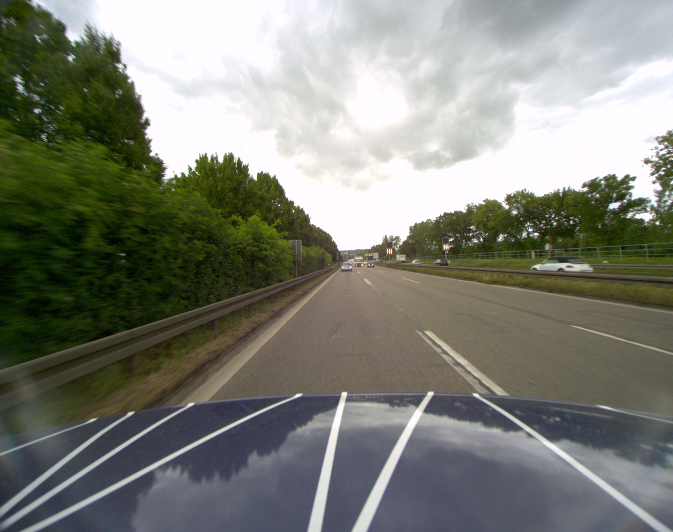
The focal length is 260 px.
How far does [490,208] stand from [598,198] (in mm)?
25867

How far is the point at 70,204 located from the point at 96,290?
1174 mm

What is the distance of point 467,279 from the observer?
1832 cm

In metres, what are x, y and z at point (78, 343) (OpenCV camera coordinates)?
(-3.59, 1.09, 3.70)

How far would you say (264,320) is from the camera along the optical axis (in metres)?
7.09

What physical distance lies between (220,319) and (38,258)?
290 cm

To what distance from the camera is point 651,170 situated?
65.4ft

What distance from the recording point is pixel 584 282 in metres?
9.74

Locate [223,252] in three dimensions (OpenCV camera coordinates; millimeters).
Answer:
(-3008, -364, 6925)

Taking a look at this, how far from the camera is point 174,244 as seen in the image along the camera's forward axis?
527 cm

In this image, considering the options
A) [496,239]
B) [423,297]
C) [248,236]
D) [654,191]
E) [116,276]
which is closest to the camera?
[116,276]

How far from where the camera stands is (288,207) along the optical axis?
34145 millimetres

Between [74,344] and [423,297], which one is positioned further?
[423,297]

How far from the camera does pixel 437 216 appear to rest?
68.2 metres

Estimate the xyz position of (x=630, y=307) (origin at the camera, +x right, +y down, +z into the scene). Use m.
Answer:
(8.88, 1.26, 7.42)

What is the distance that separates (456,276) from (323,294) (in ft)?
41.3

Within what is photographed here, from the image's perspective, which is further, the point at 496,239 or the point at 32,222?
the point at 496,239

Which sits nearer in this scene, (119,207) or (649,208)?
(119,207)

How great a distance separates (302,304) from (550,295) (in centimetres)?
1021

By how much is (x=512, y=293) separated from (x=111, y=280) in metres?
13.5

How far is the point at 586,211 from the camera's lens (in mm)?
28184

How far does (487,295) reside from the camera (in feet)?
35.6

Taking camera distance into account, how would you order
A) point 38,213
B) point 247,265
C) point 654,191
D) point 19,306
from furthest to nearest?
1. point 654,191
2. point 247,265
3. point 38,213
4. point 19,306
